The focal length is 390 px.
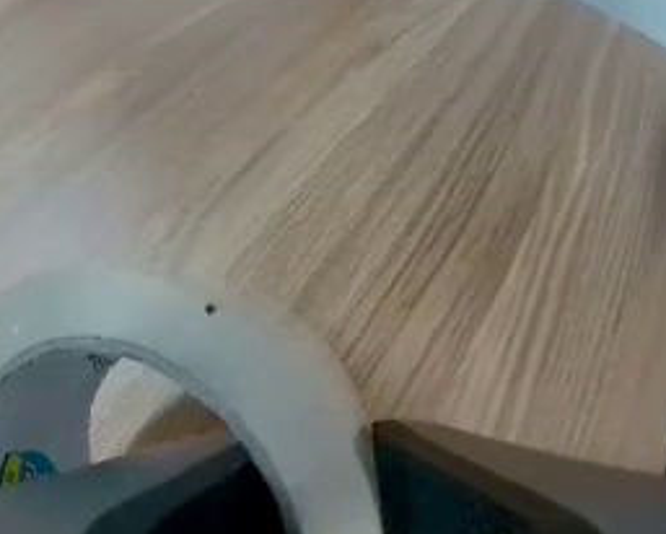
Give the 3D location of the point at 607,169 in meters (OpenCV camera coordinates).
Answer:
(0.166, -0.055, 0.205)

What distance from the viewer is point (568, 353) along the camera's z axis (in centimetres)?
16.1

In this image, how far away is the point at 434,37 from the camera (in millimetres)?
245

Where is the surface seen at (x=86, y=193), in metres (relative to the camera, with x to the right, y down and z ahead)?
(-0.129, -0.037, 0.181)

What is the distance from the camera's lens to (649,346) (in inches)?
6.42

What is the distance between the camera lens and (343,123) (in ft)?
0.680

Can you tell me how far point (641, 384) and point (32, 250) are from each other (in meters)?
0.300

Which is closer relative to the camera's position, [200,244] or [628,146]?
[200,244]

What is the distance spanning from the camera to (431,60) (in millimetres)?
233

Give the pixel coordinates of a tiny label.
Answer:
(22, 462)

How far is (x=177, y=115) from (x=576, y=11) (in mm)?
353

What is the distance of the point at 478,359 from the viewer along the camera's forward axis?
15.9 cm

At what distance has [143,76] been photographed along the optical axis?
0.218m

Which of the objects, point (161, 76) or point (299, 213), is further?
point (161, 76)

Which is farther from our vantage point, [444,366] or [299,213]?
[299,213]

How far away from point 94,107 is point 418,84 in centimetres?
20.3

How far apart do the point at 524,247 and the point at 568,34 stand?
0.720ft

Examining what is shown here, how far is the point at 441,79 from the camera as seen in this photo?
0.226 metres
